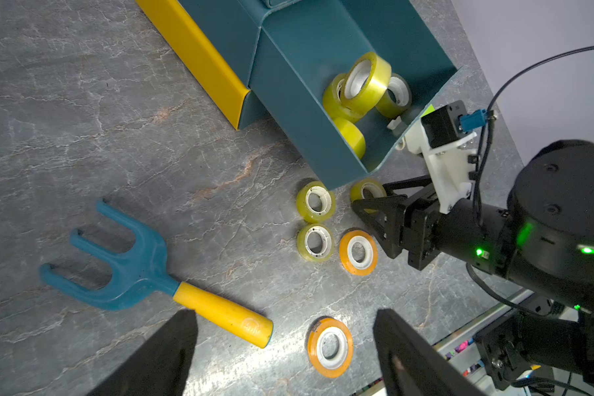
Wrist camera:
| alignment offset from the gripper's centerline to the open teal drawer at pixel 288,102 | right 0.006 m; up 0.069 m |
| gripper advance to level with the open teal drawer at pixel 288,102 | 0.133 m |
